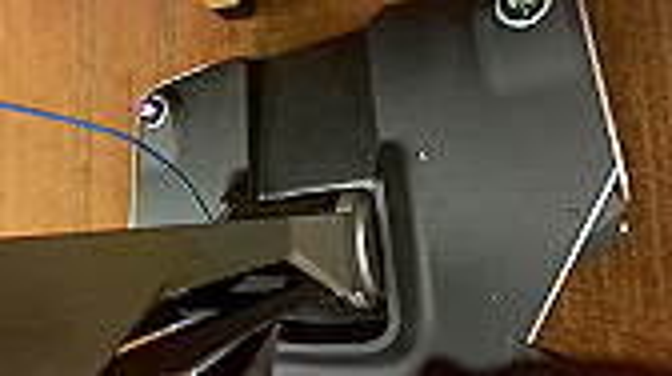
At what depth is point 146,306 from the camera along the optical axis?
0.470 ft

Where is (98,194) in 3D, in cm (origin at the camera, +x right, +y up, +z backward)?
(-66.7, -1.7, -101.5)

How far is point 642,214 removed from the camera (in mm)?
562

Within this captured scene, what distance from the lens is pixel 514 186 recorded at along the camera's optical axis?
0.365 meters

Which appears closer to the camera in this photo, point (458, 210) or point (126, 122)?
point (458, 210)

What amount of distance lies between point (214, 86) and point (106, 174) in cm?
64.8

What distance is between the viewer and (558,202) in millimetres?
348

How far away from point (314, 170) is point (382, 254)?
0.168 meters

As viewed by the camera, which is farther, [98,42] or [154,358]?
[98,42]

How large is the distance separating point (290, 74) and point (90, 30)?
88.6cm

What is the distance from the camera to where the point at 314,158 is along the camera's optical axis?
0.498 meters

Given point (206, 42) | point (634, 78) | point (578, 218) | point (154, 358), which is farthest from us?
point (206, 42)

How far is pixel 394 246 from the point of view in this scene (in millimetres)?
381

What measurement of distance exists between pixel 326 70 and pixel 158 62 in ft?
2.144

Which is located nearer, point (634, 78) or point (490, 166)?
point (490, 166)

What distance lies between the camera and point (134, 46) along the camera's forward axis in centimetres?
99.3

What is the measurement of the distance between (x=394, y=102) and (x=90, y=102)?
3.342 feet

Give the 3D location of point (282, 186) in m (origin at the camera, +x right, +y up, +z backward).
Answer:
(-0.076, 0.003, -0.514)

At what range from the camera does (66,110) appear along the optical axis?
1100 millimetres

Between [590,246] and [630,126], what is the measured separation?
0.335 metres

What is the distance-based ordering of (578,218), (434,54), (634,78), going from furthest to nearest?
(634,78)
(434,54)
(578,218)

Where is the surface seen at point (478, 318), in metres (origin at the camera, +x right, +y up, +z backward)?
(0.140, -0.128, -0.353)

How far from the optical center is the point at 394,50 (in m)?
0.436
